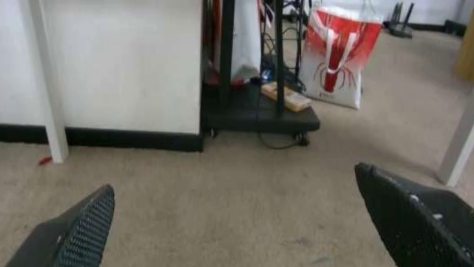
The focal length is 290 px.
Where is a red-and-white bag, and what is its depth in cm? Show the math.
Pixel: (341, 37)
Endpoints: (304, 47), (365, 63)
Apparent span = sqrt((365 - 304)**2 + (63 - 47)**2) = 63 px
Real span ~ 25.3 cm
Depth = focal length * real span / apparent span = 290 * 25.3 / 63 = 116.5 cm
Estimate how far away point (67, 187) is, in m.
0.795
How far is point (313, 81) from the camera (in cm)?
130.2
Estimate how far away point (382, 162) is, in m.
0.971
